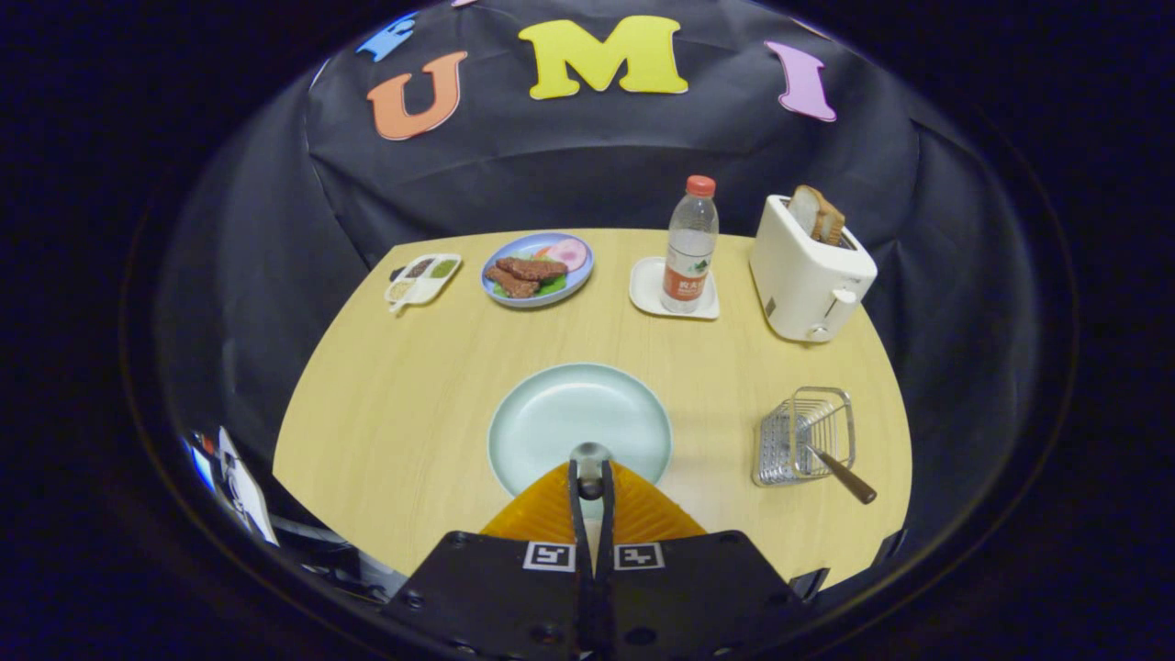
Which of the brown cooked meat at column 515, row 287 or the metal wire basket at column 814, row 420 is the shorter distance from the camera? the metal wire basket
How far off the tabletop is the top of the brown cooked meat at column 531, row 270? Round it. 4 cm
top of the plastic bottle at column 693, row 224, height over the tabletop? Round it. 22 cm
